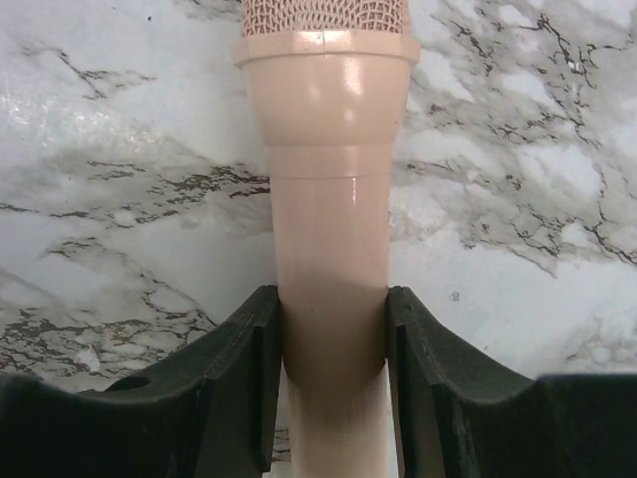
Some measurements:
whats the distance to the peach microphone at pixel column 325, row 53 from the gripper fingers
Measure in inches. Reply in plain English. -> The peach microphone at pixel column 325, row 53 sits 3.1 inches from the gripper's fingertips.
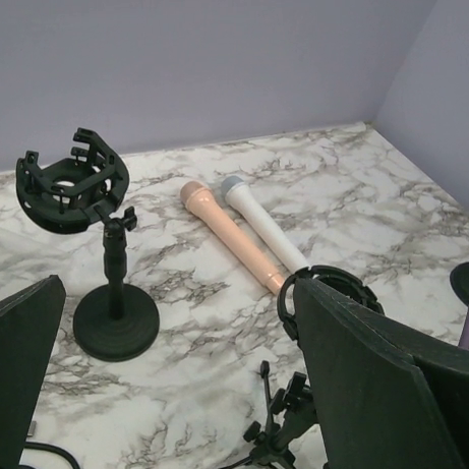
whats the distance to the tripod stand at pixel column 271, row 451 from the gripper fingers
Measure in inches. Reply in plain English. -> The tripod stand at pixel column 271, row 451 sits 11.7 inches from the gripper's fingertips.
